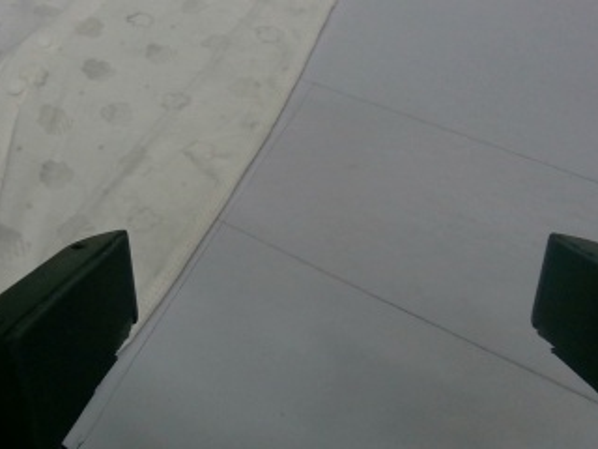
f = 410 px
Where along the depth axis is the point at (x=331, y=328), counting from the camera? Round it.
In camera coordinates, the point at (x=331, y=328) has a depth of 0.17 m.
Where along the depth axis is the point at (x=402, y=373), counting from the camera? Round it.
In camera coordinates, the point at (x=402, y=373) has a depth of 0.16 m.
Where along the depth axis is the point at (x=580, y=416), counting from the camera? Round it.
In camera coordinates, the point at (x=580, y=416) has a depth of 0.15 m.
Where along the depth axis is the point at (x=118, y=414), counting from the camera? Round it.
In camera coordinates, the point at (x=118, y=414) has a depth of 0.16 m.
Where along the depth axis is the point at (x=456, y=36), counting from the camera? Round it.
In camera coordinates, the point at (x=456, y=36) has a depth of 0.23 m.
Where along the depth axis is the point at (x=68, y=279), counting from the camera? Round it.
In camera coordinates, the point at (x=68, y=279) has a depth of 0.07 m.
